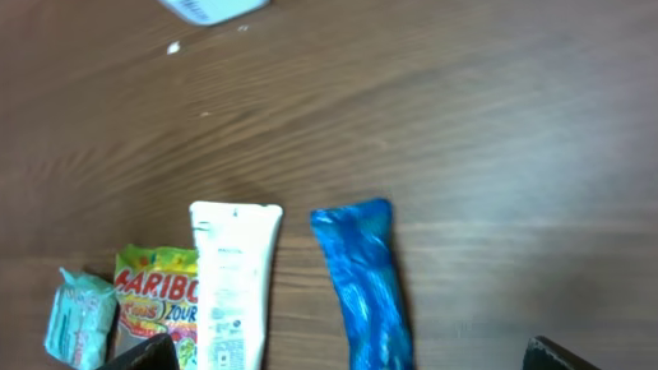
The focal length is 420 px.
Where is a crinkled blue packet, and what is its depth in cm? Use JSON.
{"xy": [352, 227], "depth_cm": 31.4}
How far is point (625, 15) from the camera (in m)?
0.266
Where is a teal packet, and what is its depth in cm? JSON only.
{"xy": [86, 303], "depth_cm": 43.6}
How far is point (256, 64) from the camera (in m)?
0.388
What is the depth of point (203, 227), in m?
0.356
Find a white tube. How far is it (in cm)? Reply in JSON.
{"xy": [236, 227], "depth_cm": 35.8}
